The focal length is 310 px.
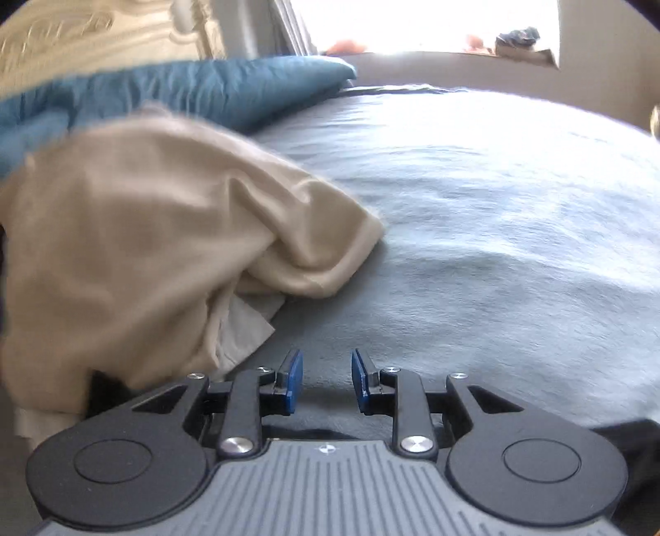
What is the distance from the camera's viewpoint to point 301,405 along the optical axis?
19.5 cm

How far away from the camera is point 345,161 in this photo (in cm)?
44.4

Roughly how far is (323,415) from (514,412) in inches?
5.48

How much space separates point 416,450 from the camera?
5.7cm

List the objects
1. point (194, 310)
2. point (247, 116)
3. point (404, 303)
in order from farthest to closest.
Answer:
point (247, 116), point (404, 303), point (194, 310)

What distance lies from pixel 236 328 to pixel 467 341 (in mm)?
172

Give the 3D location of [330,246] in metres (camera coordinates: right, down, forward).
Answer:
(0.001, -0.034, 0.279)

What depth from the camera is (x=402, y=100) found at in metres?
0.700

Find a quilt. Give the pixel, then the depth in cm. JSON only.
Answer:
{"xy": [173, 95], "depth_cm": 51.5}

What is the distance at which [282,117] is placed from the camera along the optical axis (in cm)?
74.7

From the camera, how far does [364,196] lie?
35.7 centimetres

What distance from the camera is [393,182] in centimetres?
37.3

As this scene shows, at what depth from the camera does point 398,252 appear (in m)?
0.281

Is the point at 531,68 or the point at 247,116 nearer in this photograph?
the point at 247,116

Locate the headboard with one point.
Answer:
[62, 28]

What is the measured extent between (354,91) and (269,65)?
297 mm

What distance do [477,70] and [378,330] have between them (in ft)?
5.734

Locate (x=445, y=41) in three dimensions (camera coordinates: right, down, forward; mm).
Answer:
(696, -1449, 1316)

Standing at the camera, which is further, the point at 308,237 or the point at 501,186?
the point at 501,186
